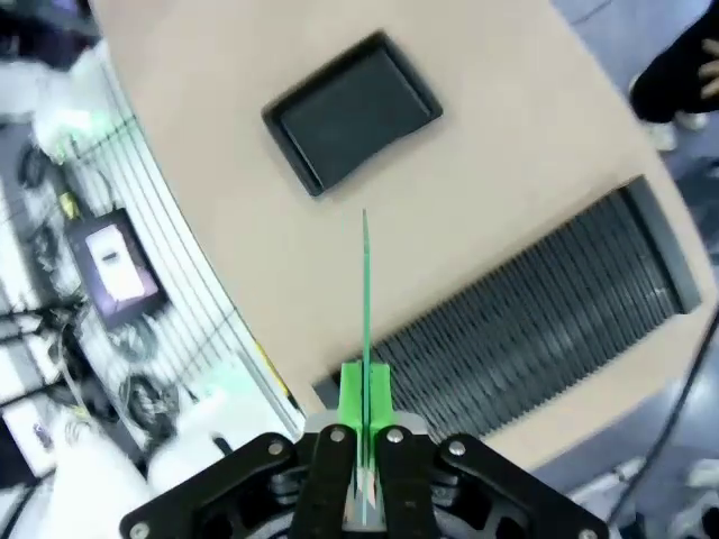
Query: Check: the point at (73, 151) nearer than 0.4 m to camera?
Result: Nope.
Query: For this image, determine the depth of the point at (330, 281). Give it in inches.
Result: 20.4
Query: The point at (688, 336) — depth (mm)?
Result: 416
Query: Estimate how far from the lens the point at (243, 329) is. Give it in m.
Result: 0.709
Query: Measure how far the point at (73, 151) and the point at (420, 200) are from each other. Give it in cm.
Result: 79.6
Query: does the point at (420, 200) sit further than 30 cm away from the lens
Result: Yep.
